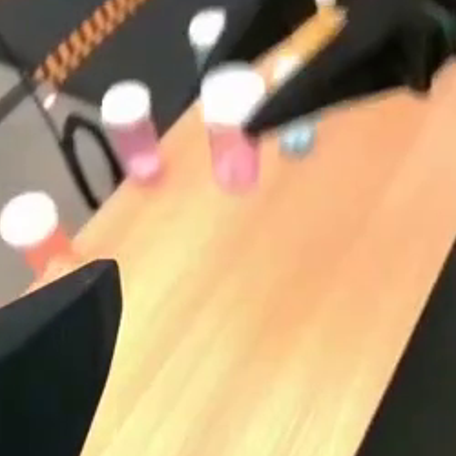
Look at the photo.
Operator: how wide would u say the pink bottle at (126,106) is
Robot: Roughly 2.6 centimetres.
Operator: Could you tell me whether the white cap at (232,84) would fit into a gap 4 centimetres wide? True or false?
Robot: true
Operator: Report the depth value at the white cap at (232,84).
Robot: It's roughly 23.1 centimetres from the lens.
